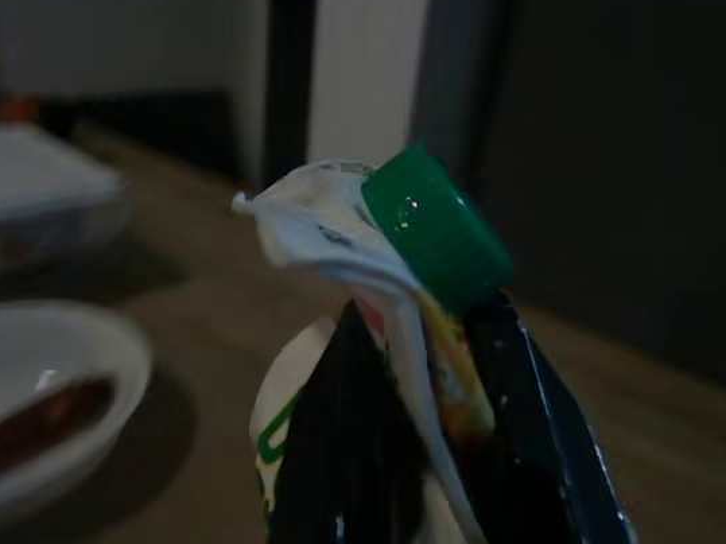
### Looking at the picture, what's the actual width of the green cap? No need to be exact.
The real width of the green cap is roughly 12 mm.

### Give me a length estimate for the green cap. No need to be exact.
The span of the green cap along its longest direction is 25 mm.

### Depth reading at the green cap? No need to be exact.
The estimated depth of the green cap from the camera is 76 mm.

